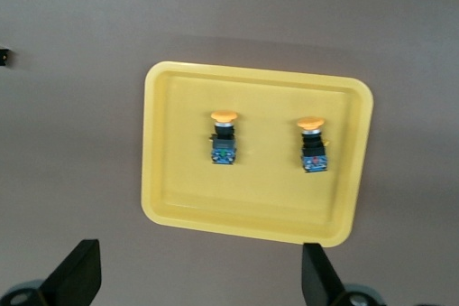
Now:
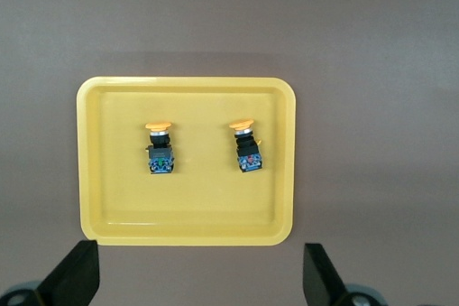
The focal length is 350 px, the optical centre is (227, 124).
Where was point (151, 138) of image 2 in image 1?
[216, 128]
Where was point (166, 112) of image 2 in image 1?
[233, 102]
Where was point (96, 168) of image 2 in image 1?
[159, 150]
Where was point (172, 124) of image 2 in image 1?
[238, 115]
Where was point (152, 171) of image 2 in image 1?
[214, 160]
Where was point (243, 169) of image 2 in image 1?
[307, 169]
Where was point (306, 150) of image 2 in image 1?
[375, 155]
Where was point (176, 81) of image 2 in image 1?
[247, 72]
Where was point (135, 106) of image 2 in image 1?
[202, 92]
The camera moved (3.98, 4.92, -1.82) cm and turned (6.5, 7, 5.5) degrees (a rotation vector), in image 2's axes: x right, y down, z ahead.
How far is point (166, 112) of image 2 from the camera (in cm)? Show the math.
In image 1: (233, 102)
Lens distortion: small
Without the rotation = (233, 102) rotated by (-6.5, -7, -5.5) degrees = (190, 143)
Disparity in y = 143 − 112 = 31 px
Pixels from centre = 143 − 124 = 19 px
Depth = (focal length × move down − pixels from centre × move ahead) ÷ disparity = (350 × 4.92 − 19 × (-1.82)) ÷ 31 = (1722 − (-34.58)) ÷ 31 = 1756.58 ÷ 31 = 56.7 cm
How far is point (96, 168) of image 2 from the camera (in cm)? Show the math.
In image 1: (159, 150)
Lens distortion: small
Without the rotation = (159, 150) rotated by (-6.5, -7, -5.5) degrees = (117, 201)
Disparity in y = 201 − 168 = 33 px
Pixels from centre = 201 − 124 = 77 px
Depth = (focal length × move down − pixels from centre × move ahead) ÷ disparity = (350 × 4.92 − 77 × (-1.82)) ÷ 33 = (1722 − (-140.14)) ÷ 33 = 1862.14 ÷ 33 = 56.4 cm
